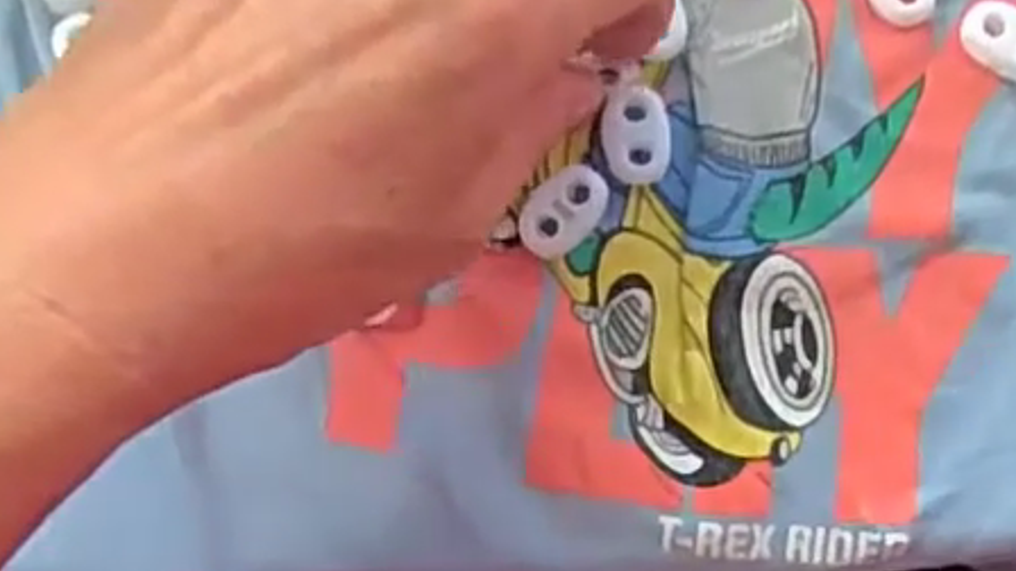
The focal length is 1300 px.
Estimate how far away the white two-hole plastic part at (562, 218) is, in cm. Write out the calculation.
Endpoints: (521, 244), (605, 178)
Actual size ~ 2.4 cm
Apparent size = sqrt((605 - 521)**2 + (244 - 178)**2) = 107 px
Depth = focal length * actual size / apparent size = 1300 * 2.4 / 107 = 29.2 cm
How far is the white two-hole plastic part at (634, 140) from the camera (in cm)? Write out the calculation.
Endpoints: (634, 82), (634, 186)
Actual size ~ 2.4 cm
Apparent size = 186 - 82 = 104 px
Depth = focal length * actual size / apparent size = 1300 * 2.4 / 104 = 30.0 cm
